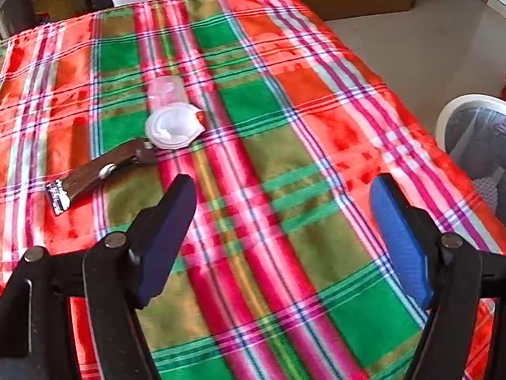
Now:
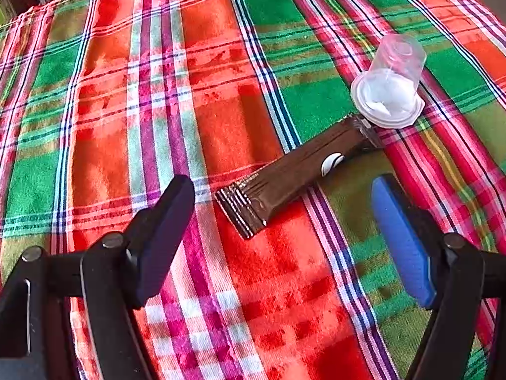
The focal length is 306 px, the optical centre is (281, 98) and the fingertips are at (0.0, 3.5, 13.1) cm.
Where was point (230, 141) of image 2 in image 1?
[61, 154]
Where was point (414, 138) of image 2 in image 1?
[185, 156]
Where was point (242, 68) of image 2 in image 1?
[83, 105]
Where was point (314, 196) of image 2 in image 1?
[99, 192]
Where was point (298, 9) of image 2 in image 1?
[138, 55]
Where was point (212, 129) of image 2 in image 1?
[53, 147]
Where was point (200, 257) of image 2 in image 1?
[32, 223]
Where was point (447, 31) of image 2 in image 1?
[263, 64]
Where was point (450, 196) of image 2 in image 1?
[201, 204]
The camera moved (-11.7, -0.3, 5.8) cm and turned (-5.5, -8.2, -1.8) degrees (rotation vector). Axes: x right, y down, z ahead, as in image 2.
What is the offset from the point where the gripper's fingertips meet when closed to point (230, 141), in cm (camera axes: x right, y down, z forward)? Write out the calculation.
Same point in image 1: (61, 154)
Lens distortion: too large to triangulate
Estimated depth ≈ 15.8 cm
Right of the camera = (x - centre x) * depth / focal length = (230 - 281) * 15.8 / 306 = -2.6 cm
Down from the camera = (y - centre y) * depth / focal length = (141 - 98) * 15.8 / 306 = 2.2 cm
Offset = (right, down, depth) - fingertips = (-2.6, 2.2, 15.8) - (0.0, 3.5, 13.1) = (-2.6, -1.3, 2.7) cm
Between the fingers? no
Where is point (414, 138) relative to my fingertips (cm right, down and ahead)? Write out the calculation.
Same point in image 1: (185, 156)
Lens distortion: too large to triangulate
Estimated depth ≈ 16.4 cm
Right of the camera ≈ 7.7 cm
Down from the camera ≈ 2.3 cm
Offset = (right, down, depth) - fingertips = (7.7, 2.3, 16.4) - (0.0, 3.5, 13.1) = (7.7, -1.2, 3.3) cm
Between the fingers? no
